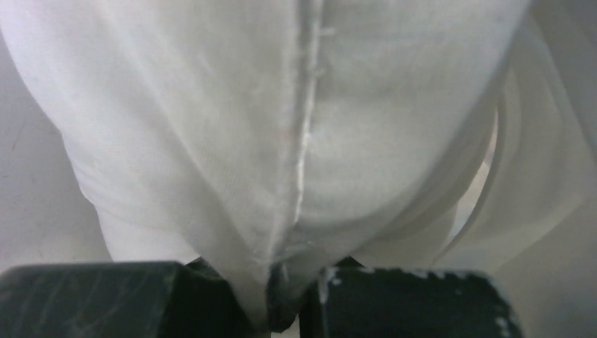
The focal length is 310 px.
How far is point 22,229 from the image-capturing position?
0.576ft

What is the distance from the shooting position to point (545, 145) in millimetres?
166

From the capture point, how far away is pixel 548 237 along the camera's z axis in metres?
0.167

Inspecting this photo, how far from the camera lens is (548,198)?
16.8cm

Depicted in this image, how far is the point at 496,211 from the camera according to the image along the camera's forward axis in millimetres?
167

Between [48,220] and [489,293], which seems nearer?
[489,293]

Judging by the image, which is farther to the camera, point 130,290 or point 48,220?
point 48,220

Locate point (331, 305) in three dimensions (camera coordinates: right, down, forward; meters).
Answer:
(0.003, 0.013, 0.031)

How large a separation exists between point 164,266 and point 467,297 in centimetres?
3.2

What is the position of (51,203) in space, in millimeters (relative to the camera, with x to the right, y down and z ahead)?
(-157, 20, 192)

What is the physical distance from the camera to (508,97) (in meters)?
0.163

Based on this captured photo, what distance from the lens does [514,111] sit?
0.164 metres

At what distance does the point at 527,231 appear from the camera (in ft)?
0.553

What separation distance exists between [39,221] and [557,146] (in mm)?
305

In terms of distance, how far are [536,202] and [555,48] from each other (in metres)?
0.083

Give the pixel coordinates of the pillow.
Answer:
(366, 141)

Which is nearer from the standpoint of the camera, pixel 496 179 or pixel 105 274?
pixel 105 274

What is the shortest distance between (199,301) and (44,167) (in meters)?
0.211
